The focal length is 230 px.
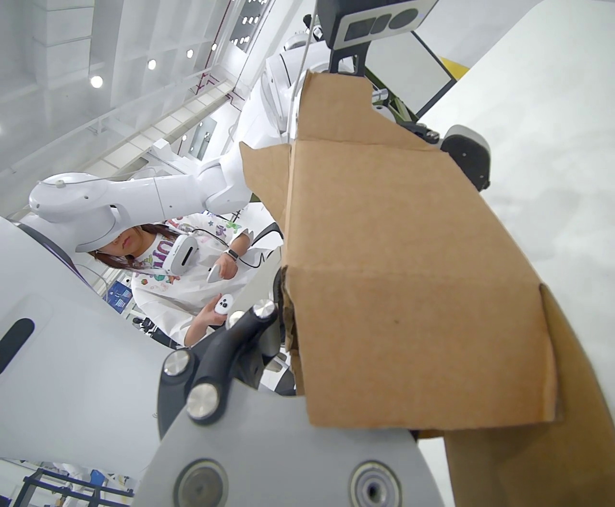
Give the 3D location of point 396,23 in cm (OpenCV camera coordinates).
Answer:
(5.9, -13.8, 13.4)

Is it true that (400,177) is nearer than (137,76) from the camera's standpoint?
Yes

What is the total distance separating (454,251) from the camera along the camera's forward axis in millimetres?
75

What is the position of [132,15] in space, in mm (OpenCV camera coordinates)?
(-2911, -3905, 3511)

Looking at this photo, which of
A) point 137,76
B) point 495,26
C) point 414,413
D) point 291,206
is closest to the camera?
point 414,413

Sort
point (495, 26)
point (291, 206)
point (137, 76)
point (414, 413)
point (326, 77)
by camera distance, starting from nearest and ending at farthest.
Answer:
point (414, 413) → point (291, 206) → point (326, 77) → point (495, 26) → point (137, 76)

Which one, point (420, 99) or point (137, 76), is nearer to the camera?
point (420, 99)

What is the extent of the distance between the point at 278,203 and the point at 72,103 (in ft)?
19.847

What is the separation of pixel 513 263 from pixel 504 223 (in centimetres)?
22.0

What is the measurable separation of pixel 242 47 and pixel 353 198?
747.4 cm

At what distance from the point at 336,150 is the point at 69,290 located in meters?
0.412

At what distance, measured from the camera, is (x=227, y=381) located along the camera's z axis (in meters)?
0.063

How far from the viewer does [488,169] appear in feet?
0.485

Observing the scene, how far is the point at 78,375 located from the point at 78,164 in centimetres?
590.4

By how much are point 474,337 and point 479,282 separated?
17 mm

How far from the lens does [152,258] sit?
79.7cm

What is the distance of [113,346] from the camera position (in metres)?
0.338

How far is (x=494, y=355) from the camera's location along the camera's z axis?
5.9cm

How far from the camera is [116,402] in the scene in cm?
31.7

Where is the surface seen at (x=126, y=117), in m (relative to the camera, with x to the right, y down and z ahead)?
(-3.779, -2.699, 4.695)

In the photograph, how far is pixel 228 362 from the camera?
0.067 meters

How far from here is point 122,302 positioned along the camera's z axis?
457.9 cm

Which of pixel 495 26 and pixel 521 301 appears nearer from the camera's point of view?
pixel 521 301
